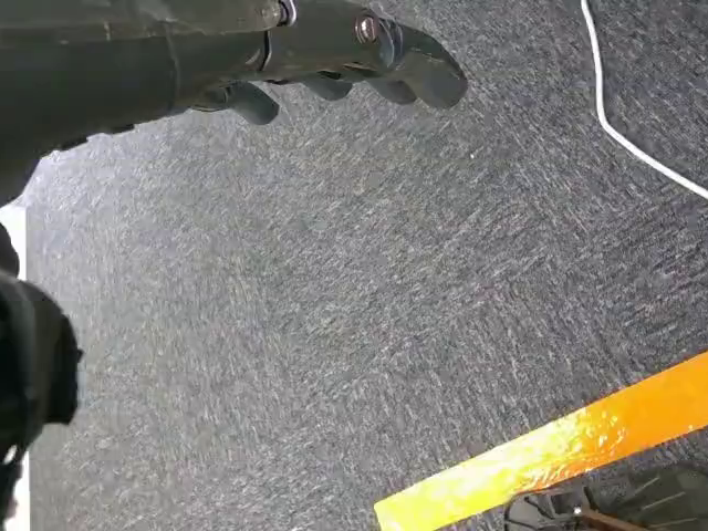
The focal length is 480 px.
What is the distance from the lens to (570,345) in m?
0.532

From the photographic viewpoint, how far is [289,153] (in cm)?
90.5

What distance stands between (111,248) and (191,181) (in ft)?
1.093

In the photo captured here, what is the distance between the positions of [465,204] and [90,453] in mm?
998

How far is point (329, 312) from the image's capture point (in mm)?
747

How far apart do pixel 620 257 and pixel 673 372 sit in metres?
0.129

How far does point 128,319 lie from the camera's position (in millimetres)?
1088

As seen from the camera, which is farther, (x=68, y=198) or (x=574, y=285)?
(x=68, y=198)

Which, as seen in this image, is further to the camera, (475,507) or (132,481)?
(132,481)

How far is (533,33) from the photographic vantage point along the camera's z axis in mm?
641

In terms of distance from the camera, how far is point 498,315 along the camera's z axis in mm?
589

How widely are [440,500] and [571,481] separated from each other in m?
0.158

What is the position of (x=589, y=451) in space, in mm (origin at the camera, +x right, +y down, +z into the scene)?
(247, 196, 494)

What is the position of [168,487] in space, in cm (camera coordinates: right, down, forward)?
(-35.1, 42.1, 88.7)

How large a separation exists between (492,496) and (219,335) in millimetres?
554

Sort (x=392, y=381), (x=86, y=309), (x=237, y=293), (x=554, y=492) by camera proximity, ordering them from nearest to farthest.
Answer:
(x=554, y=492), (x=392, y=381), (x=237, y=293), (x=86, y=309)

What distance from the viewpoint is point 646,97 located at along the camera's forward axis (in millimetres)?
534

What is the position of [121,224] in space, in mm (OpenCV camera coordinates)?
(-608, -108, 1230)

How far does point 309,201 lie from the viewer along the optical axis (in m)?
0.840

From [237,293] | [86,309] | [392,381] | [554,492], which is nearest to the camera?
[554,492]

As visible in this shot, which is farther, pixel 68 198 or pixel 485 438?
pixel 68 198

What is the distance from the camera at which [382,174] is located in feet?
2.485

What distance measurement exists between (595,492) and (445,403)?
187 mm
